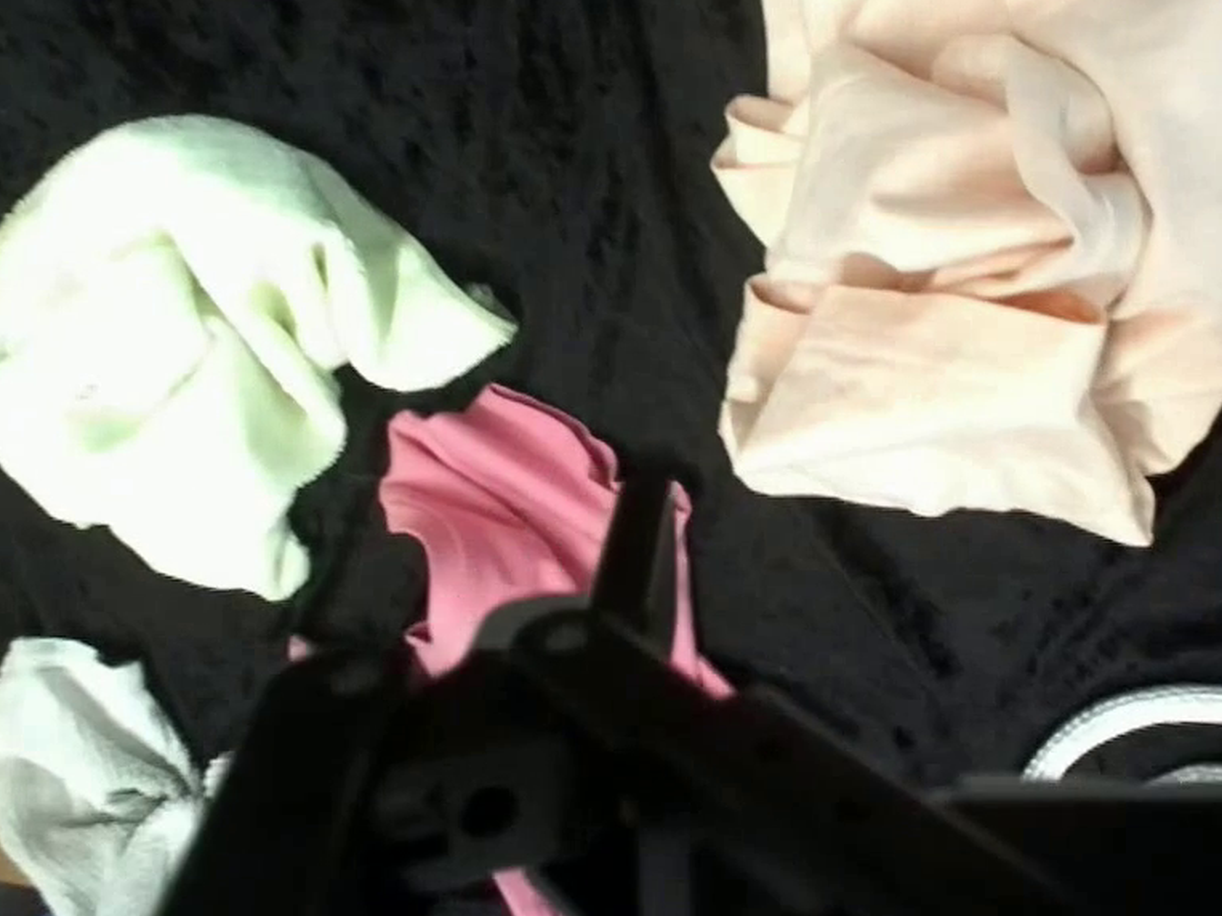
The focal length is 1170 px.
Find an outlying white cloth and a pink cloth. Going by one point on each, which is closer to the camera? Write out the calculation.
Outlying white cloth: at (180, 284), depth ≈ 42.9 cm
Pink cloth: at (1041, 167), depth ≈ 28.0 cm
Depths: 28.0 < 42.9
Answer: pink cloth
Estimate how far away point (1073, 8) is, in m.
0.296
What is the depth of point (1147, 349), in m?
0.342
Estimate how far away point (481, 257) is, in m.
0.448
